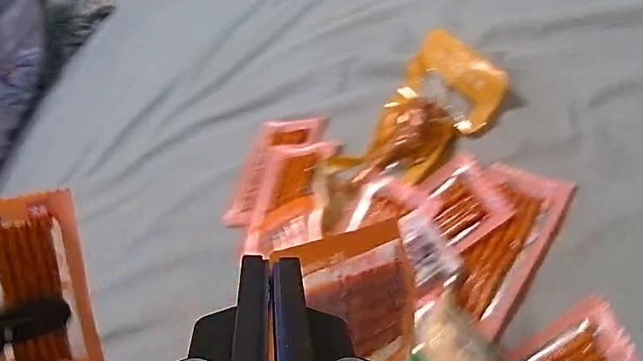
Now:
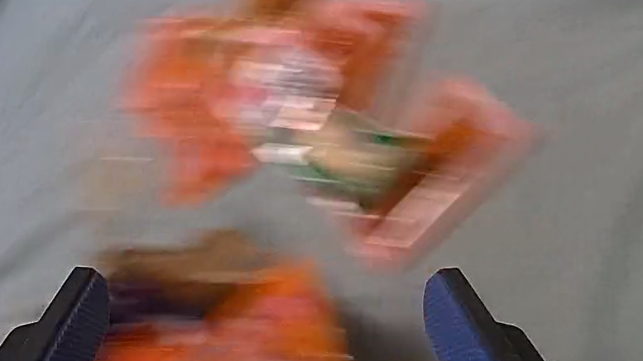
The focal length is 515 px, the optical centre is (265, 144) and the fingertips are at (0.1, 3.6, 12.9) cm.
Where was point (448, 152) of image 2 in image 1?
out of view
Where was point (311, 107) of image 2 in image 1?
[421, 290]
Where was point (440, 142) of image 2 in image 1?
out of view
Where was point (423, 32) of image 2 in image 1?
[553, 221]
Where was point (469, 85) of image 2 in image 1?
[592, 303]
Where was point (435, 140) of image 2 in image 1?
out of view
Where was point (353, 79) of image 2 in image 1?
[470, 265]
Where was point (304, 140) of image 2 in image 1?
[408, 327]
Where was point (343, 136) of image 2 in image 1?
[449, 336]
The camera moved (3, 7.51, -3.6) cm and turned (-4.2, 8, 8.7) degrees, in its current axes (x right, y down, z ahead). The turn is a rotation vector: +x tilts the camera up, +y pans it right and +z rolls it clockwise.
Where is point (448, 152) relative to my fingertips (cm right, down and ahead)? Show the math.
Match in image 1: out of view, so can't triangulate
Depth by eye ≈ 26.2 cm
Right of the camera ≈ 9.8 cm
Down from the camera ≈ 0.4 cm
From the fingertips = (right, down, depth) − fingertips = (9.8, 0.4, 26.2) − (0.1, 3.6, 12.9) = (9.7, -3.2, 13.3) cm
Is that point where the fingertips would close? no
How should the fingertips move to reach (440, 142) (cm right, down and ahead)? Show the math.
Match in image 1: out of view, so can't triangulate
Depth by eye ≈ 26.7 cm
Right of the camera ≈ 9.5 cm
Down from the camera ≈ -0.1 cm
From the fingertips = (right, down, depth) − fingertips = (9.5, -0.1, 26.7) − (0.1, 3.6, 12.9) = (9.4, -3.7, 13.8) cm
Is that point where the fingertips would close? no
